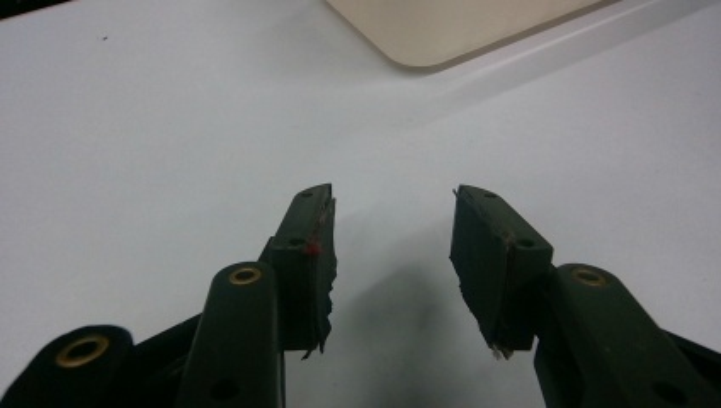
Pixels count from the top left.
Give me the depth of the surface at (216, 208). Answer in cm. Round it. 15
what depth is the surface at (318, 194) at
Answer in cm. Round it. 10
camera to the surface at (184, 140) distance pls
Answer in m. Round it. 0.18
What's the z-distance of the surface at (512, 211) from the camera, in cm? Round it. 9
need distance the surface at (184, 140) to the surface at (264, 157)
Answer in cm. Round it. 5
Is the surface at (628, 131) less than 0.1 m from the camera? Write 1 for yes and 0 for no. 0
